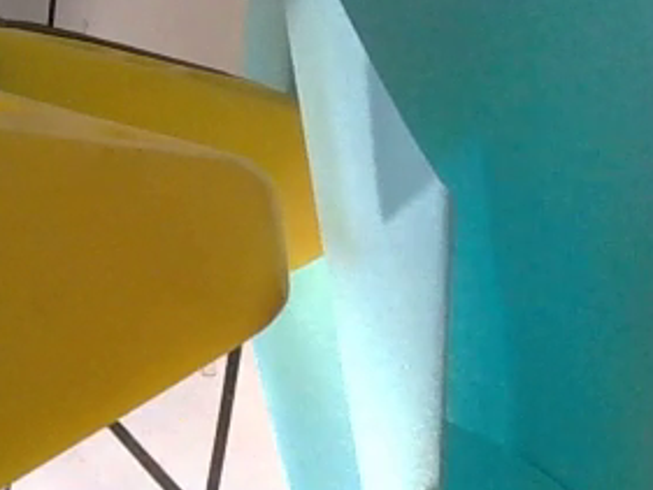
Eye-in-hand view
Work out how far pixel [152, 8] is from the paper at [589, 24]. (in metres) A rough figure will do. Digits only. 0.11
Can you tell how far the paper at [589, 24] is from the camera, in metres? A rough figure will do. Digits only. 0.10
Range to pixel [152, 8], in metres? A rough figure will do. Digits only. 0.19
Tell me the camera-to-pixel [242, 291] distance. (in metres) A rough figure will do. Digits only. 0.08
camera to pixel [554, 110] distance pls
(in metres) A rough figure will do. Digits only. 0.10
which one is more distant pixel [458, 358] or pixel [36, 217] pixel [458, 358]
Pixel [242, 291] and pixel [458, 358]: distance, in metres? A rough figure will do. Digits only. 0.04
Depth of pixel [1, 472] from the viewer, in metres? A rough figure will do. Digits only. 0.07
